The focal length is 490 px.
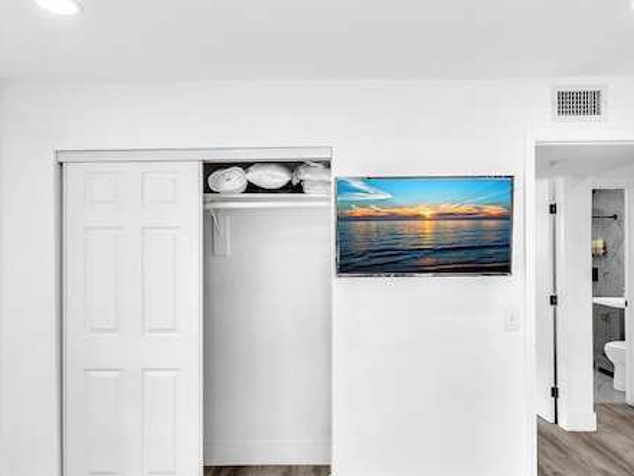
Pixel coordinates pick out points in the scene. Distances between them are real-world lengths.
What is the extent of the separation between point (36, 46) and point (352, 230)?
5.80 feet

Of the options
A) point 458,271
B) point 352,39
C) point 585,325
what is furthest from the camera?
point 585,325

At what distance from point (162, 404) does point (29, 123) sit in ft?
5.77

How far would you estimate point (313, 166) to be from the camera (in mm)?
3097

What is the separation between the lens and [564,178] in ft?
13.1

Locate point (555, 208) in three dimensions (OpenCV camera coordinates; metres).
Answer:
(1.98, -0.24, 4.09)

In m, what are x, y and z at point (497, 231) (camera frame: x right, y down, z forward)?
(0.98, -0.03, 2.67)

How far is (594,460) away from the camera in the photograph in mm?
3416

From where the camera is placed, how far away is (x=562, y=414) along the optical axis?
158 inches

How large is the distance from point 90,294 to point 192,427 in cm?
96

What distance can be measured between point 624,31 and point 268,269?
239 centimetres

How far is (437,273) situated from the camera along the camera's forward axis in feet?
8.83

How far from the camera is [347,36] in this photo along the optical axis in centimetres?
221

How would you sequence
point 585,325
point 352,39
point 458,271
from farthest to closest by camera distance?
point 585,325, point 458,271, point 352,39

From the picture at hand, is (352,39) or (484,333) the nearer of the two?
(352,39)

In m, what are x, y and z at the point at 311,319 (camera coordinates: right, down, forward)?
(-0.04, 0.58, 3.44)

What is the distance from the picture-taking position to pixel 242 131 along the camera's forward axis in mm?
2765

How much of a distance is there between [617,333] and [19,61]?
6.81m

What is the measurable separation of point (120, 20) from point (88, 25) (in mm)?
153

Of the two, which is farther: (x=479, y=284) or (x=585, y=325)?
(x=585, y=325)

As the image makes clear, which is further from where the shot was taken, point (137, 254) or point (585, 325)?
point (585, 325)

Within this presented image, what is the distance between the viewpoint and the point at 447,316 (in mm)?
2737

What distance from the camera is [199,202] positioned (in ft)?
9.18
